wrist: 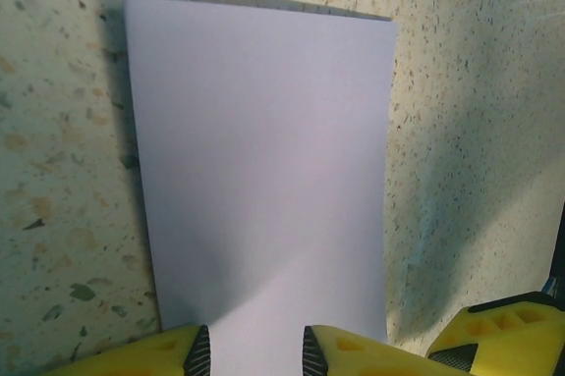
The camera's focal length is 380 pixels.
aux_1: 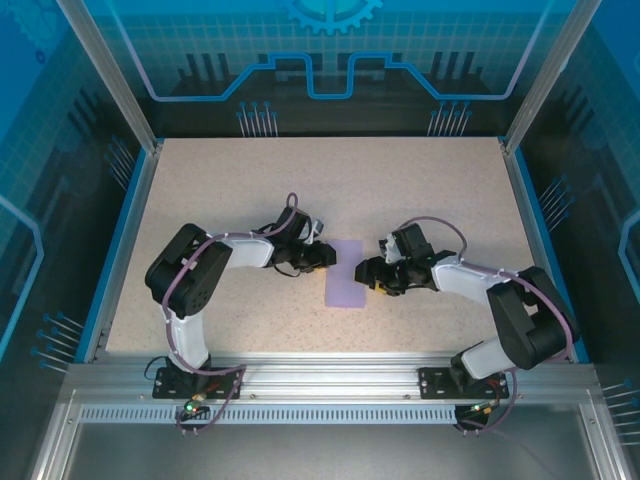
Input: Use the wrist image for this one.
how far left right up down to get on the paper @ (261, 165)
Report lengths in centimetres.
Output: 0.1 to the right and 3.7 up
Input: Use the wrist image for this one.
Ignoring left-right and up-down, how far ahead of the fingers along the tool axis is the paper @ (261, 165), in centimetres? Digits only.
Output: 2.5
